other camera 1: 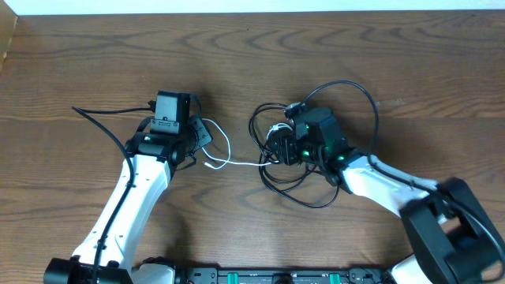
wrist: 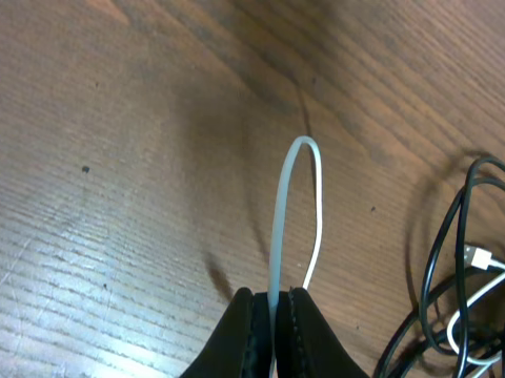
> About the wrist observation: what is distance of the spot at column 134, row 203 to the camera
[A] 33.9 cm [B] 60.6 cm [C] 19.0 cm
[C] 19.0 cm
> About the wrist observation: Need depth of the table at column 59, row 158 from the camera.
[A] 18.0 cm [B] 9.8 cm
[A] 18.0 cm
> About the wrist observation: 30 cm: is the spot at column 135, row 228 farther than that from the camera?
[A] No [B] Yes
[A] No
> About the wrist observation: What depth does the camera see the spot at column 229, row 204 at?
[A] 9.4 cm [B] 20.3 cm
[B] 20.3 cm
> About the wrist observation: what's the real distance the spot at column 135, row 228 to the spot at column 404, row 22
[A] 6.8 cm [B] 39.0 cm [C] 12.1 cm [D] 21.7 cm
[D] 21.7 cm
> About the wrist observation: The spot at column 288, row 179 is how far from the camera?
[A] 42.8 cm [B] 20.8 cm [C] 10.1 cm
[B] 20.8 cm
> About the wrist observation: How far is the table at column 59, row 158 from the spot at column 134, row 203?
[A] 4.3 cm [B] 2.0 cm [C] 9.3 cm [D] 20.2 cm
[A] 4.3 cm
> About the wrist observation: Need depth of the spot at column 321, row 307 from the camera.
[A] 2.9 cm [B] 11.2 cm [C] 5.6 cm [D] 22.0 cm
[D] 22.0 cm
